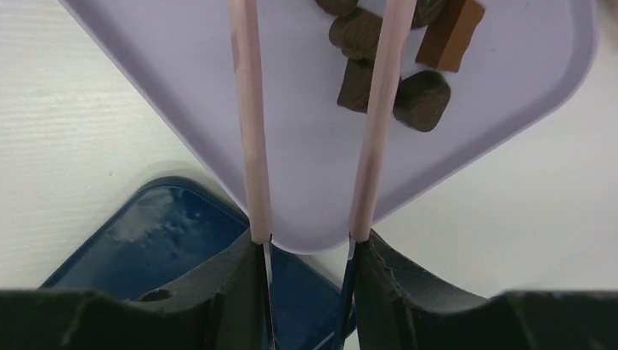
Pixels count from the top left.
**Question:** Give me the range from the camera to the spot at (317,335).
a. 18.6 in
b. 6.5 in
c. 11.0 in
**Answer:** c

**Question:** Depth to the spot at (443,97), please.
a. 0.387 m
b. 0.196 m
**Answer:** b

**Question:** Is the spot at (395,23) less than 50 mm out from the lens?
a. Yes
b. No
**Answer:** b

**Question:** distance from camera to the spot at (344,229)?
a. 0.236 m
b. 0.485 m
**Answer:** a

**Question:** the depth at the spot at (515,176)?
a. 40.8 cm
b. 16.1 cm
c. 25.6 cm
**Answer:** c

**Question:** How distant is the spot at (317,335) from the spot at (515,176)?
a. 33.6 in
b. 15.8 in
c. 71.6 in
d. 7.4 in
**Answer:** d

